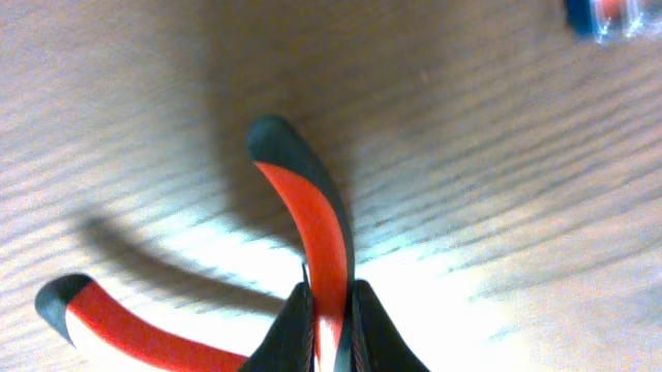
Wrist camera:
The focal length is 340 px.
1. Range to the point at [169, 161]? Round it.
9 centimetres.
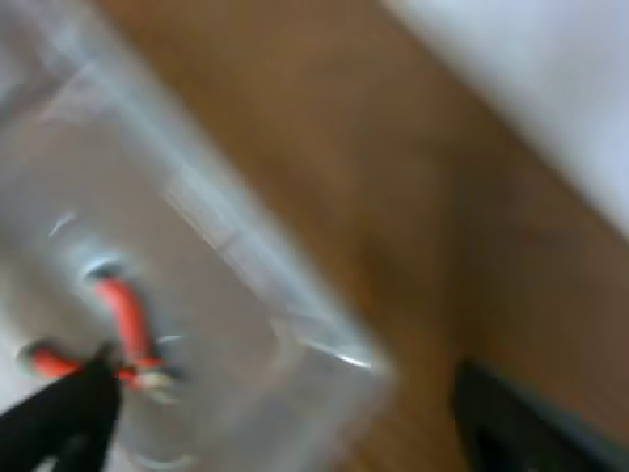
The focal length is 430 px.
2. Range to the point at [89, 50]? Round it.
34 centimetres.
